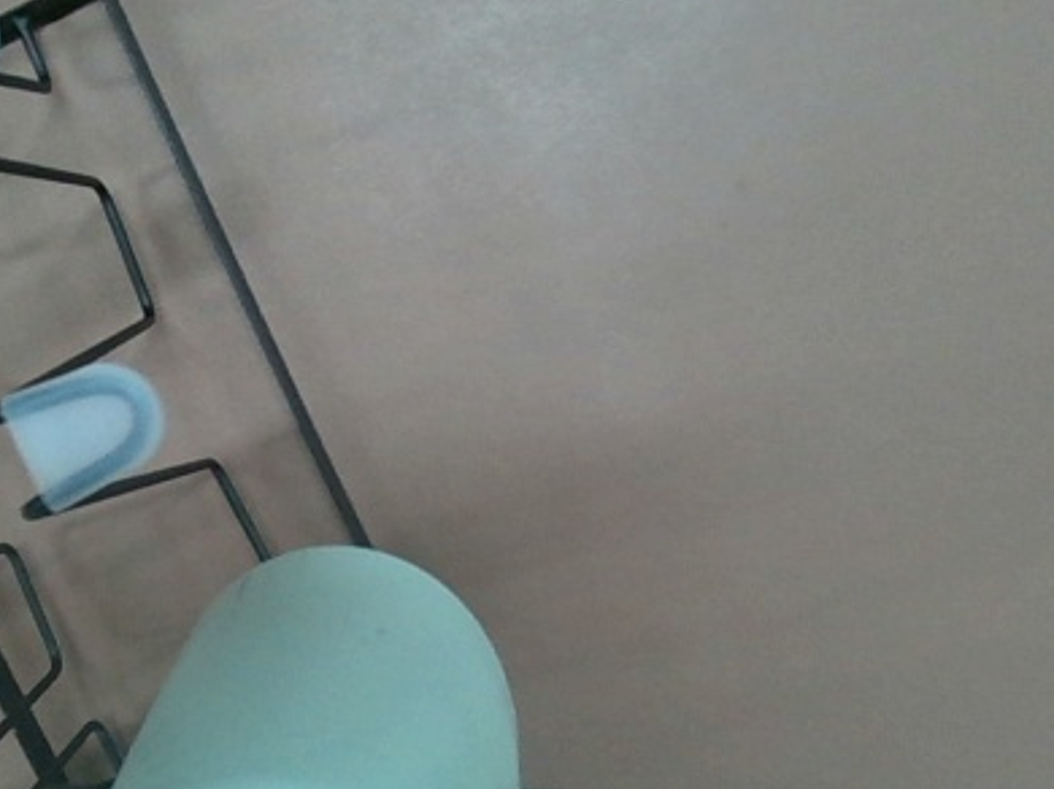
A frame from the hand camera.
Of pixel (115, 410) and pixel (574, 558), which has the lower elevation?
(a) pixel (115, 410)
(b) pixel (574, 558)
(b)

